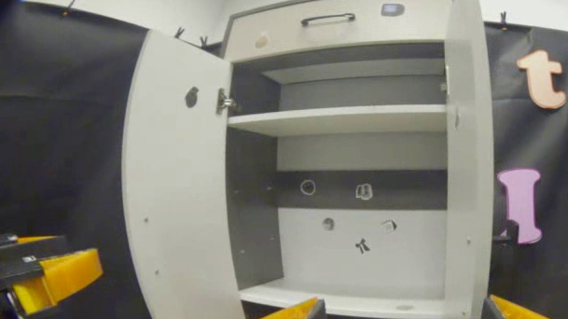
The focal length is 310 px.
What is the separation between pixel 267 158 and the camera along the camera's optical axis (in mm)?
912

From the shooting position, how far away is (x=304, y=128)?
742 mm

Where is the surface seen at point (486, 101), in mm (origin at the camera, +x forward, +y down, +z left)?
(223, -67, -178)

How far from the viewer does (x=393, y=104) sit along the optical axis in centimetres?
79.9

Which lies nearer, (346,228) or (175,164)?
(175,164)

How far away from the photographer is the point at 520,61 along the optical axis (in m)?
0.856

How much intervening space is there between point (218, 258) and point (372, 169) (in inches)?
20.47

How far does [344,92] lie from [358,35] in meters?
0.320

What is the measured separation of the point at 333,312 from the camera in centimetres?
58.3

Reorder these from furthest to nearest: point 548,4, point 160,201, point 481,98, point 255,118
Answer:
point 548,4 → point 255,118 → point 160,201 → point 481,98

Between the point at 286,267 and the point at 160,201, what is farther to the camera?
the point at 286,267

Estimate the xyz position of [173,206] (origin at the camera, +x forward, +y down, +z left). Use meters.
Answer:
(0.526, 0.088, 0.213)

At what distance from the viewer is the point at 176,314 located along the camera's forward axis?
47.4cm

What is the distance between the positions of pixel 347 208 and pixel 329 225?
86 millimetres

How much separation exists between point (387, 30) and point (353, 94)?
0.333 m

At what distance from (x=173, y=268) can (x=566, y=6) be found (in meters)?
1.848

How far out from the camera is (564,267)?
0.678m

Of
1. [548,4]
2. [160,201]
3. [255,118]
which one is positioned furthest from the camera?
[548,4]

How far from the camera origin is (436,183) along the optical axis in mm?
765

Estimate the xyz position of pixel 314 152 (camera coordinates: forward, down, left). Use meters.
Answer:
(0.930, -0.024, -0.095)

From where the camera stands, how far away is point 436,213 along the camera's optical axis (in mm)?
763

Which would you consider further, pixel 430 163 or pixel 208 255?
pixel 430 163

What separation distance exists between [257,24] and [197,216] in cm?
51.1
